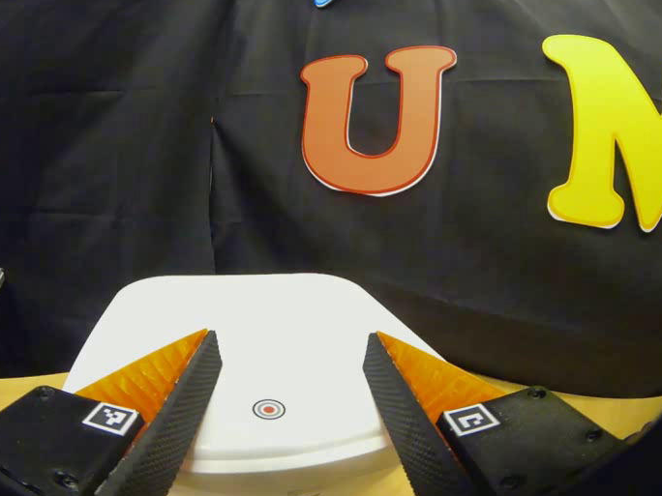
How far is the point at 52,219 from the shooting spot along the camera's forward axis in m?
0.532

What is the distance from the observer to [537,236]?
34.3 centimetres

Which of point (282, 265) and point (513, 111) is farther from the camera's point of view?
point (282, 265)

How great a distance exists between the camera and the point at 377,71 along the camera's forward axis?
0.450 m

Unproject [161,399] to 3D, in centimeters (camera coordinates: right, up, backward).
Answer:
(-5.7, -6.2, -8.4)

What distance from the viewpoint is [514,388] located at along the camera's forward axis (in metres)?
0.406

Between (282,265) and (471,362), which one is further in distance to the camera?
(282,265)

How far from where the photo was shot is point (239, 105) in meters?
0.634

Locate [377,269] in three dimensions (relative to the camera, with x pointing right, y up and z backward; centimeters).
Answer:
(7.9, -4.1, -51.4)

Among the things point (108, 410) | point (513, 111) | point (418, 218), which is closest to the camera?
point (108, 410)

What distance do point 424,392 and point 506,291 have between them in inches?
13.97

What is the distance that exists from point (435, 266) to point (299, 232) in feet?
0.933

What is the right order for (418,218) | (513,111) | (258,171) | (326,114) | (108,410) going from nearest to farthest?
(108,410), (513,111), (418,218), (326,114), (258,171)

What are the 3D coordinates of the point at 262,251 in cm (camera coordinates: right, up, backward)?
(-16.1, -1.2, -71.8)

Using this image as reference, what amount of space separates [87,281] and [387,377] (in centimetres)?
82.8

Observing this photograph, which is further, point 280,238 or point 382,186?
point 280,238

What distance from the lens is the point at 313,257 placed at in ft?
1.988

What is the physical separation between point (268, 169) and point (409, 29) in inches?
16.96

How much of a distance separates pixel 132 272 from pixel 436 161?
2.436ft

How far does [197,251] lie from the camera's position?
2.454 ft

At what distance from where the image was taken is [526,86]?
305 mm

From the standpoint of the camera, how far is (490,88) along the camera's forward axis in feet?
1.116

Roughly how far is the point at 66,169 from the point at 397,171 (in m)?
0.735
